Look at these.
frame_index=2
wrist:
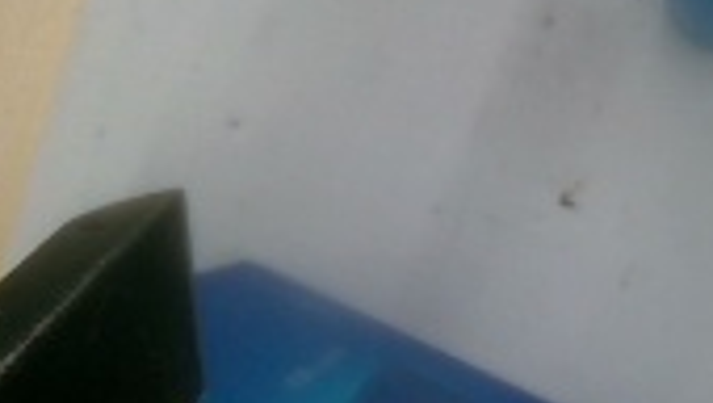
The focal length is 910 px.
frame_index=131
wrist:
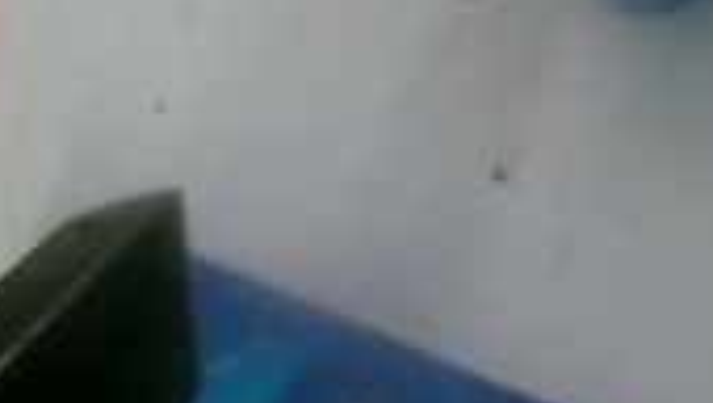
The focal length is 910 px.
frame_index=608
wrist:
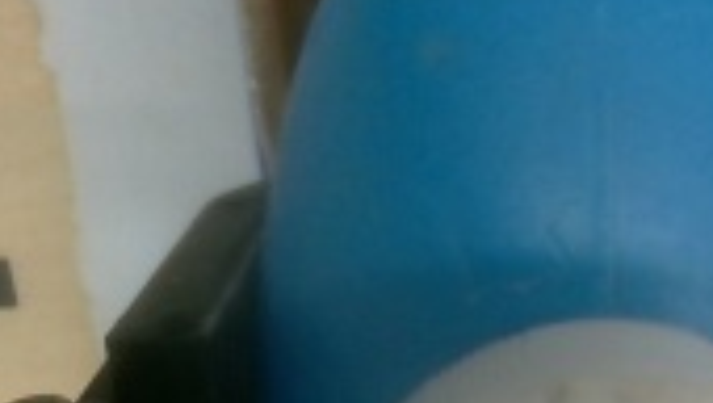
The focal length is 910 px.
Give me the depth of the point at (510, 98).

approximately 2.9 inches

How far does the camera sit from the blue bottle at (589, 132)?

approximately 2.8 inches

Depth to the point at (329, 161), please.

approximately 3.2 inches

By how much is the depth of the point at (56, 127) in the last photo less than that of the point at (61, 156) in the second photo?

2.5 inches

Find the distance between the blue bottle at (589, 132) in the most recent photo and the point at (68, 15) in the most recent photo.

approximately 12.4 inches

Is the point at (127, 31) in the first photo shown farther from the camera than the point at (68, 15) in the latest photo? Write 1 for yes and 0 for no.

1

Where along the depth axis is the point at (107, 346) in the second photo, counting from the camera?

approximately 3.3 inches

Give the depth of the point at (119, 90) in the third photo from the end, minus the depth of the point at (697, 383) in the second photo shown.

3.2 inches

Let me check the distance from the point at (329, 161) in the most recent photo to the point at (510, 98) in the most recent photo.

approximately 0.7 inches

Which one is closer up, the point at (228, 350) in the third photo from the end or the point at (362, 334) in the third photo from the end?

the point at (228, 350) in the third photo from the end

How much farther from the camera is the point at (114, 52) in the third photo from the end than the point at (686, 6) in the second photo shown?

3.7 inches

